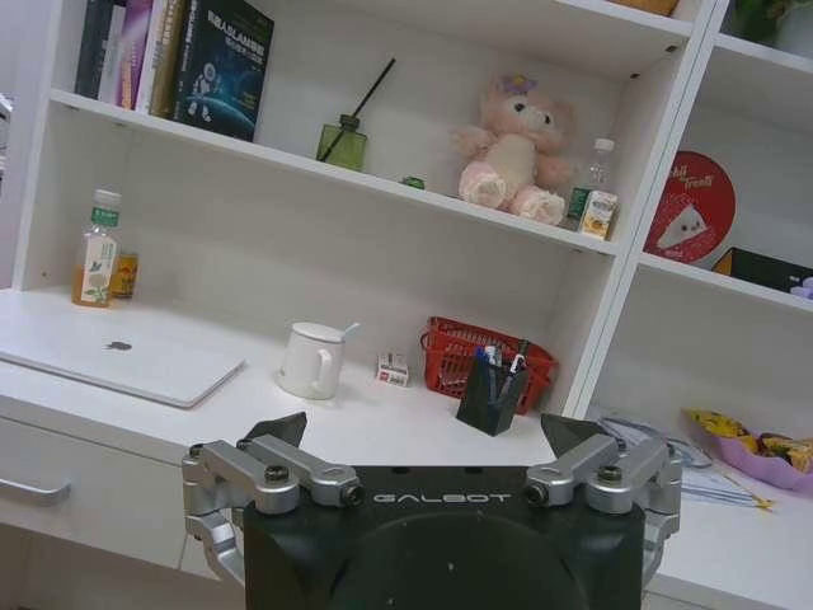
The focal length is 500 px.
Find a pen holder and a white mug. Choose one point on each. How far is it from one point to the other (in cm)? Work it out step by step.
Pen holder: pixel (496, 388), depth ≈ 78.7 cm
White mug: pixel (311, 362), depth ≈ 72.3 cm
Difference across the image ≈ 28.4 cm
Depth difference = 78.7 - 72.3 = 6.4 cm
Distance = √(difference across the image² + depth difference²) = √(28.4² + 6.4²) = 29.1 cm
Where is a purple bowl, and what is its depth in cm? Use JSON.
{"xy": [775, 470], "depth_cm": 90.4}
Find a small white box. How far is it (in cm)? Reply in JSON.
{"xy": [394, 371], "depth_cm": 91.0}
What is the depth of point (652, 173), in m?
0.783
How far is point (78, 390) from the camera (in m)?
0.569
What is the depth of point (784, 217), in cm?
101.6
